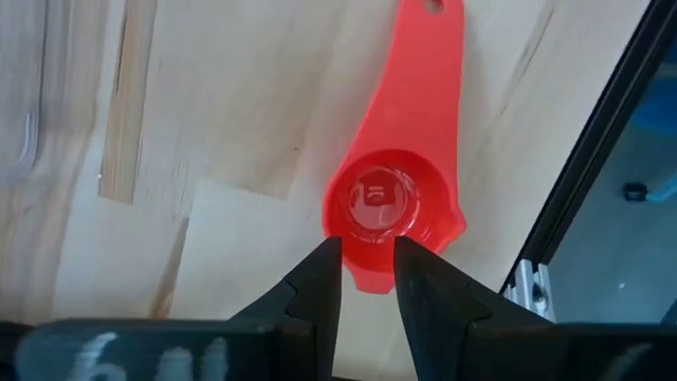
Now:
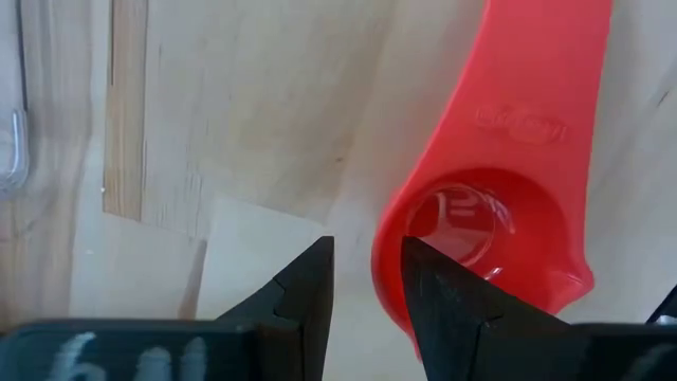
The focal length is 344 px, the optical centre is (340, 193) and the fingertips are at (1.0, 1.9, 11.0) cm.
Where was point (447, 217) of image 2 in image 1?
[370, 188]
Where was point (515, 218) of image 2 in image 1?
[415, 184]
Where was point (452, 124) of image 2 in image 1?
[372, 120]
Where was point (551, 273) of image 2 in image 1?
[440, 223]
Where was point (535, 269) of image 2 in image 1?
[429, 221]
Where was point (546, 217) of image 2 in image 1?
[434, 181]
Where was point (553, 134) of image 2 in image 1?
[436, 125]
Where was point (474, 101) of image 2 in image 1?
[385, 106]
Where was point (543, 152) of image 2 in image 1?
[429, 138]
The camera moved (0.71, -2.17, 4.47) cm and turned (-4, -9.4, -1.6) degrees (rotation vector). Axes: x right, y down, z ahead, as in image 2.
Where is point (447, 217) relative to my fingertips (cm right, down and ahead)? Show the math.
Match in image 1: (370, 188)
Lens distortion: small
With the camera's turn undone = (370, 188) rotated by (4, 9.4, 1.6) degrees = (429, 165)
Parallax in y = 165 - 217 = -52 px
Pixels from centre = 165 - 193 = -28 px
Depth = (focal length * move down - pixels from centre * move ahead) / parallax = (344 * (-2.17) - (-28) * 4.47) / (-52) = (-746.48 - (-125.16)) / (-52) = -621.32 / (-52) = 11.9 cm
Right of the camera = (x - centre x) * depth / focal length = (447 - 340) * 11.9 / 344 = 3.7 cm
Down from the camera = (y - centre y) * depth / focal length = (217 - 193) * 11.9 / 344 = 0.8 cm
From the fingertips = (right, down, depth) - fingertips = (3.7, 0.8, 11.9) - (1.0, 1.9, 11.0) = (2.7, -1.1, 0.9) cm
Between the fingers? maybe
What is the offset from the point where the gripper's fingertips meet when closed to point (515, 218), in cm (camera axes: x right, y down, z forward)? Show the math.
Match in image 1: (415, 184)
Lens distortion: small
With the camera's turn undone = (415, 184) rotated by (4, 9.4, 1.6) degrees = (478, 162)
Parallax in y = 162 - 218 = -56 px
Pixels from centre = 162 - 193 = -31 px
Depth = (focal length * move down - pixels from centre * move ahead) / parallax = (344 * (-2.17) - (-31) * 4.47) / (-56) = (-746.48 - (-138.57)) / (-56) = -607.91 / (-56) = 10.9 cm
Right of the camera = (x - centre x) * depth / focal length = (515 - 340) * 10.9 / 344 = 5.5 cm
Down from the camera = (y - centre y) * depth / focal length = (218 - 193) * 10.9 / 344 = 0.8 cm
From the fingertips = (right, down, depth) - fingertips = (5.5, 0.8, 10.9) - (1.0, 1.9, 11.0) = (4.5, -1.1, -0.1) cm
Between the fingers? maybe
